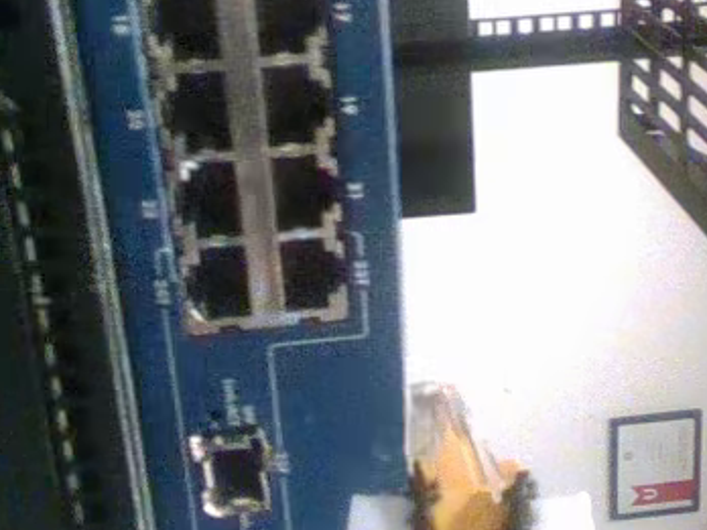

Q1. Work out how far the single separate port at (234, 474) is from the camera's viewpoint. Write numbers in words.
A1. Twenty-one centimetres.

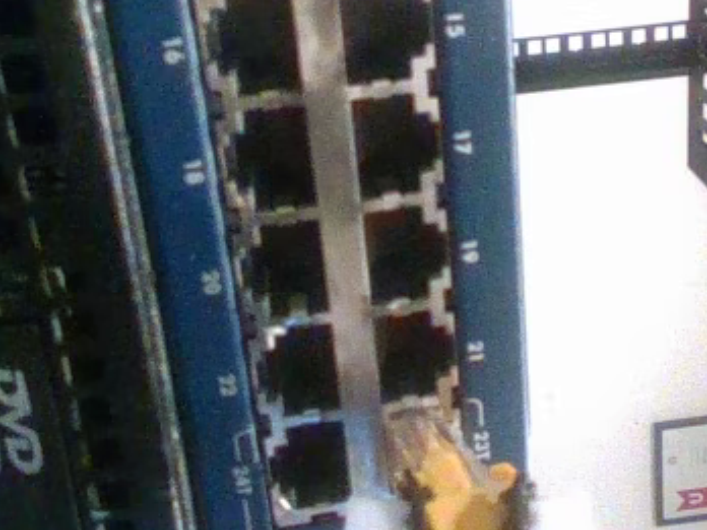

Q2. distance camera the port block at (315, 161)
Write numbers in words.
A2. Fifteen centimetres.

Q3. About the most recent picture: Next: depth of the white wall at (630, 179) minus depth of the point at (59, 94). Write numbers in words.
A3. Three hundred ninety-seven centimetres.

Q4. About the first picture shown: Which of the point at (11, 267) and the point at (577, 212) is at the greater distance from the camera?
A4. The point at (577, 212).

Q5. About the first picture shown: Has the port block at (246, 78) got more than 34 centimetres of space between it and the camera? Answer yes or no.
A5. No.

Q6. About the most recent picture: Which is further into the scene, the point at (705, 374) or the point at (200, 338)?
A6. The point at (705, 374).

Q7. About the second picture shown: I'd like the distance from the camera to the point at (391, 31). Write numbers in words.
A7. Fourteen centimetres.

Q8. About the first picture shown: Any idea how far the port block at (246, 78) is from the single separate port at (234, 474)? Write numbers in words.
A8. Seven centimetres.

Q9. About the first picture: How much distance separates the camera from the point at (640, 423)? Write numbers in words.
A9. Four hundred seventy-eight centimetres.

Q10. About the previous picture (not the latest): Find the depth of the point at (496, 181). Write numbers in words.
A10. Four hundred nine centimetres.

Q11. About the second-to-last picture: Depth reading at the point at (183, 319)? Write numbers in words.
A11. Twenty centimetres.

